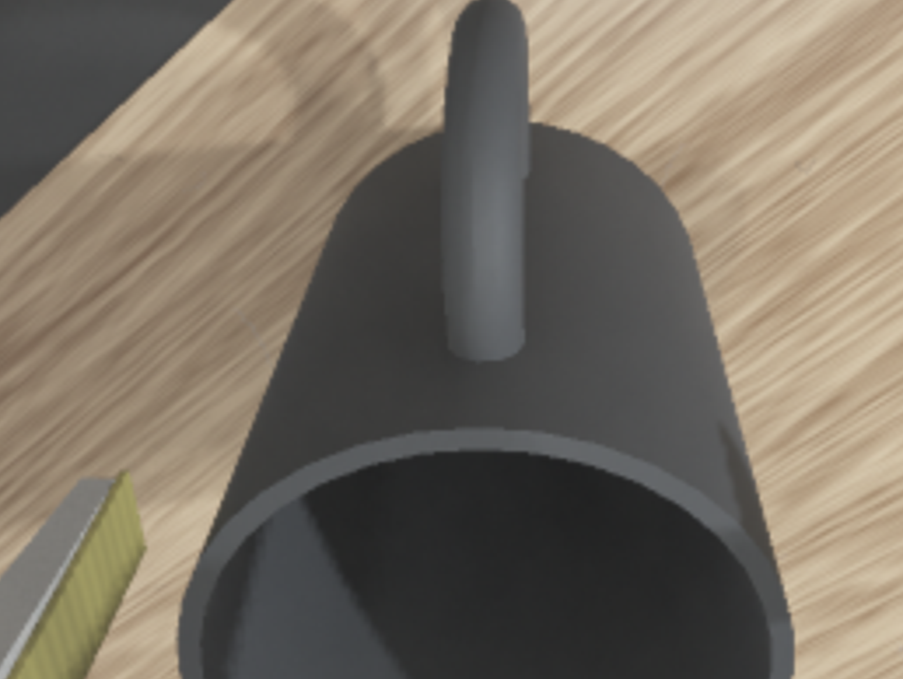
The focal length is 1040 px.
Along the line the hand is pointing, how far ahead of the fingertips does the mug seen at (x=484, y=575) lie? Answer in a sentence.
The mug seen at (x=484, y=575) is 1.8 inches ahead.
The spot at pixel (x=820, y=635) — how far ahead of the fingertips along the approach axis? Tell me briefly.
3.5 inches.
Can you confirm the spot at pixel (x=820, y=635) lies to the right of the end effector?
yep
